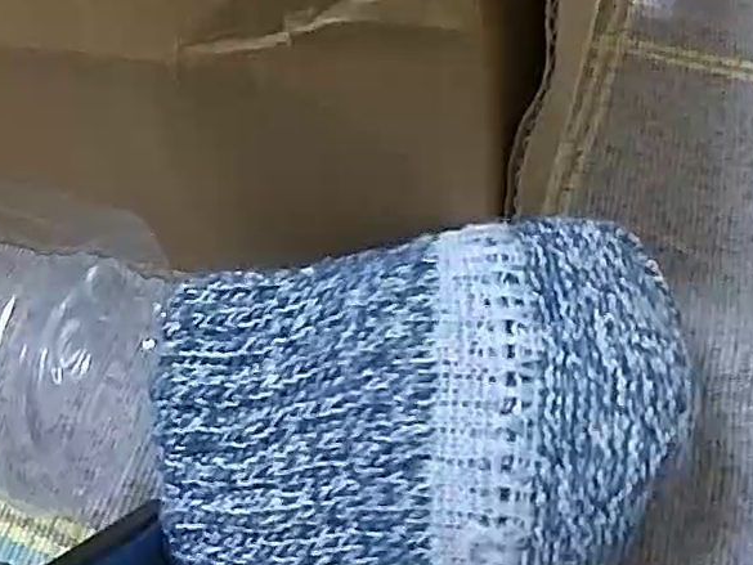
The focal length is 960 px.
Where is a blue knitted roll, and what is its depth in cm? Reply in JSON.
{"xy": [430, 426], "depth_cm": 12.1}
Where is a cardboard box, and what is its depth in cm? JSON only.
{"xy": [273, 19], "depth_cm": 11.6}
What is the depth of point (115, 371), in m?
0.166
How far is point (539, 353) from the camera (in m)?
0.122
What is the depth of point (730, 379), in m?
0.172
